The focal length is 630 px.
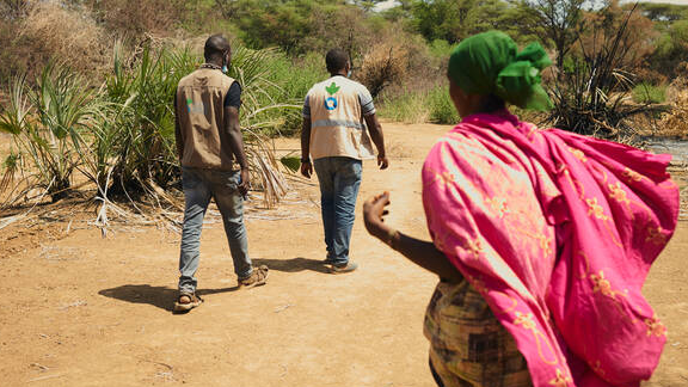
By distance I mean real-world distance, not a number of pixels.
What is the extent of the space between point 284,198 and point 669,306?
465 centimetres

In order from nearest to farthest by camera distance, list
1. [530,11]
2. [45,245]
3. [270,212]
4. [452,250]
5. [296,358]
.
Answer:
[452,250], [296,358], [45,245], [270,212], [530,11]

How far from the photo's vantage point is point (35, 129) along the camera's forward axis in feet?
22.2

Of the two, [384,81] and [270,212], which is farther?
[384,81]

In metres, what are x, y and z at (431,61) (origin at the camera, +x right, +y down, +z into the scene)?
(3.89, -5.85, 27.81)

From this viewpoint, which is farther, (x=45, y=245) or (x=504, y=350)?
(x=45, y=245)

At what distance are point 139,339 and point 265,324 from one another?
80 cm

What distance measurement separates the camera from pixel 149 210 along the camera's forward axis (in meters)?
6.91

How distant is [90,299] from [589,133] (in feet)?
27.0

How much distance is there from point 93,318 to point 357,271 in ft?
6.90

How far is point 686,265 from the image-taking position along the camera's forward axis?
17.8 feet

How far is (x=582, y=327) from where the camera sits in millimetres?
1607

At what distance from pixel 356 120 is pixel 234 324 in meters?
1.96

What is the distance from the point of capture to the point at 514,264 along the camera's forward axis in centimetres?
161

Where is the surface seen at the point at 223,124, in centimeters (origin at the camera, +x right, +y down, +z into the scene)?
(-83, -48, 436)

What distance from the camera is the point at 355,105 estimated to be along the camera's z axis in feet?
16.8

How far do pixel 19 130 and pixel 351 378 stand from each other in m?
4.94

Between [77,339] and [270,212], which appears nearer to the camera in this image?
[77,339]

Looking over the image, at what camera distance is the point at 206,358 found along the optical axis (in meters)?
3.63

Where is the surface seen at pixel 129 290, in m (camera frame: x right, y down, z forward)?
(-1.64, 0.75, 4.79)

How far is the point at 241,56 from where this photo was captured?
763cm

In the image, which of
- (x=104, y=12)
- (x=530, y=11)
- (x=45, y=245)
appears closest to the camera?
(x=45, y=245)

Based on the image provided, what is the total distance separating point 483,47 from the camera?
1.72 meters
